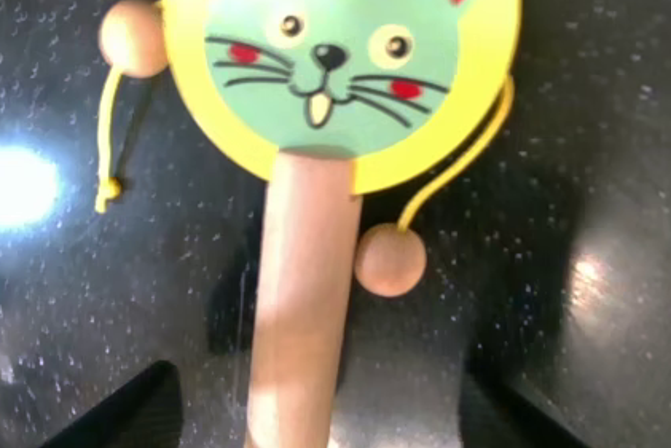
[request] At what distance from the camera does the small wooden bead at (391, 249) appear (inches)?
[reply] 3.3in.
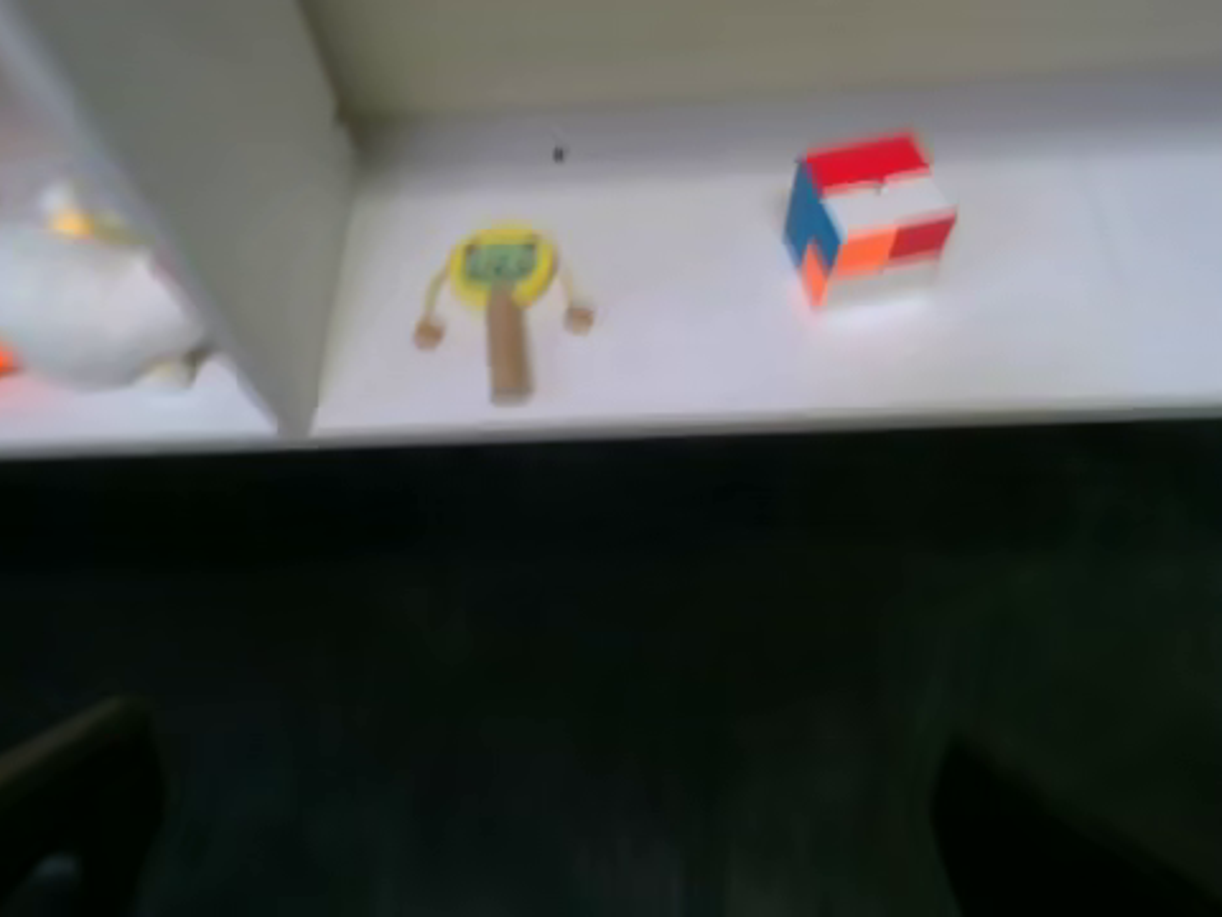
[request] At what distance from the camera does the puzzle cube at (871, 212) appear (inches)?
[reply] 13.3in.
